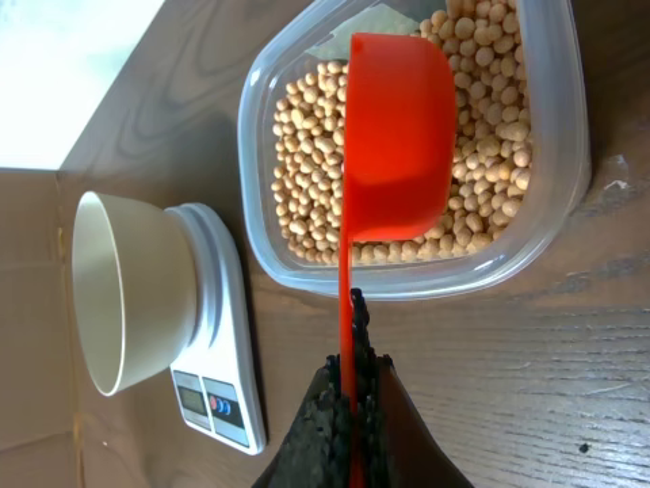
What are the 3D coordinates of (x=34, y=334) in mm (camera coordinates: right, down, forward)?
(-647, 201, 1000)

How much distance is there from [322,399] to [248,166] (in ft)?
0.540

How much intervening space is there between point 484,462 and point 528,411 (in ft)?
0.130

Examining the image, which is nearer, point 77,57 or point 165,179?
point 165,179

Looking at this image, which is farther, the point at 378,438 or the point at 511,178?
the point at 511,178

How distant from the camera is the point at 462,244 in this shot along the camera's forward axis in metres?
0.159

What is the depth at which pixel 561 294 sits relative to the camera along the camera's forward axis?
0.585 feet

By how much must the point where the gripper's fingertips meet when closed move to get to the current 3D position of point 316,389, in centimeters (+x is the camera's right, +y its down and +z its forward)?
(-0.5, -0.5, -0.7)

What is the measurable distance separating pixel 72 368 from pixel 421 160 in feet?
3.767

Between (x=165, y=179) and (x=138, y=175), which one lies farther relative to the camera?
(x=138, y=175)

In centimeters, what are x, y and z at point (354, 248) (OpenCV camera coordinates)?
(1.3, 0.2, 19.7)

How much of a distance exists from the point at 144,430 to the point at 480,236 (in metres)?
0.638

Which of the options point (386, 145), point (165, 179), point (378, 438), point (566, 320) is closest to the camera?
point (378, 438)

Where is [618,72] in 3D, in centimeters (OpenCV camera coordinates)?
(10.9, -6.4, 15.7)

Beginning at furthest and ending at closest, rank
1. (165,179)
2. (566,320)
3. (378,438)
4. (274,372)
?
(165,179) > (274,372) > (566,320) > (378,438)

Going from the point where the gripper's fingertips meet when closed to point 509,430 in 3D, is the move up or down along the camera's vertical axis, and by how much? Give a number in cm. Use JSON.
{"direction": "down", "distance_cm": 5.2}

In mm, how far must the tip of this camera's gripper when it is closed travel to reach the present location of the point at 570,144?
87

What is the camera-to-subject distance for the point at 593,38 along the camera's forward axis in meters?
0.162

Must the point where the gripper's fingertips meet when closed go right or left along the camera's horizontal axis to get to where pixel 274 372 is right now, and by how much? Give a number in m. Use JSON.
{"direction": "left", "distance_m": 0.044}

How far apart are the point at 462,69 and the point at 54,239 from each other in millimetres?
1108

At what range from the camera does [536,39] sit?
11.1cm

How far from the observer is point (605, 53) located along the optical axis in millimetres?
160

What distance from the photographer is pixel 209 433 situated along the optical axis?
429 mm

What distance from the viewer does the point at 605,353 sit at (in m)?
0.166

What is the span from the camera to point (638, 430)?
6.24 inches

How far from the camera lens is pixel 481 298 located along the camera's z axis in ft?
0.679

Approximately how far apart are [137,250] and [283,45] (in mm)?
196
